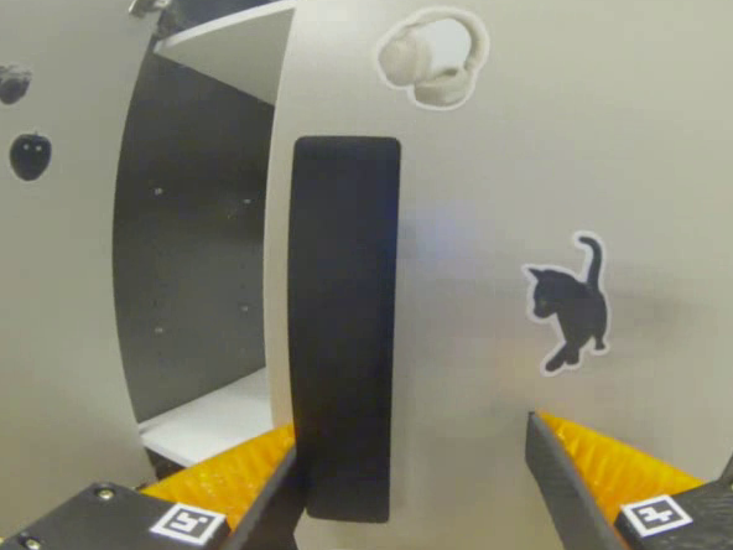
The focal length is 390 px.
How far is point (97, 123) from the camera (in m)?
0.222
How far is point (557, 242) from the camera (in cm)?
14.8
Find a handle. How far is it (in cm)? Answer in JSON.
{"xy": [344, 323], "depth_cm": 11.3}
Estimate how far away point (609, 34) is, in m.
0.140
